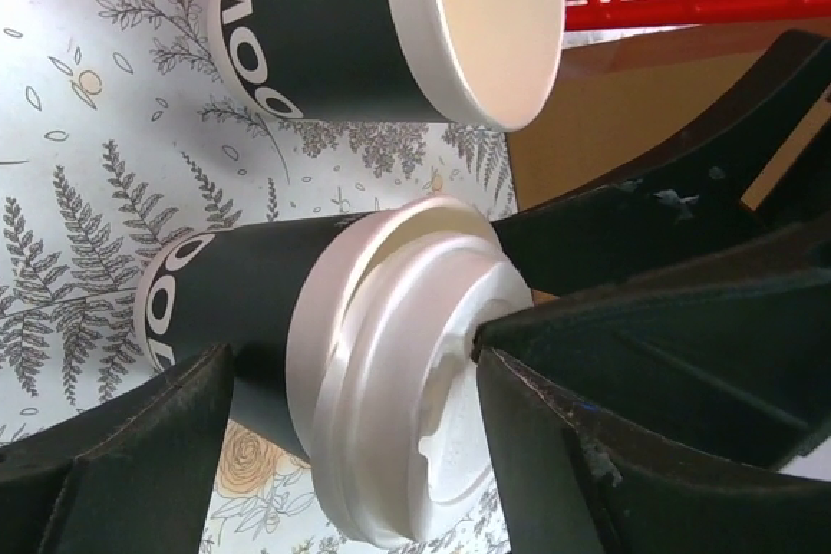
- Is the takeout coffee at pixel x=343, y=359 positioned less than 5 cm from the arm's fingertips?
- Yes
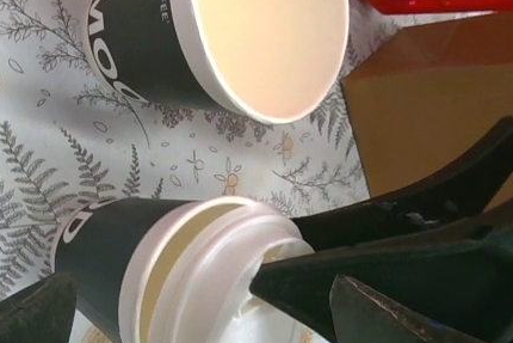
- Is the dark cup at pixel x=104, y=255 positioned less than 10 cm from the arm's fingertips?
- Yes
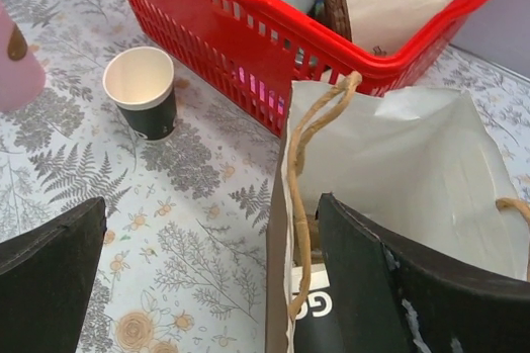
- Is the bag at pixel x=396, y=162 positioned less than 40 cm from the arm's fingertips?
- Yes
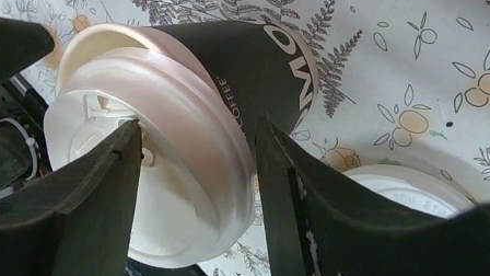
- Is the loose white lid at pixel x=410, y=191 positioned less than 20 cm from the arm's fingertips?
- Yes
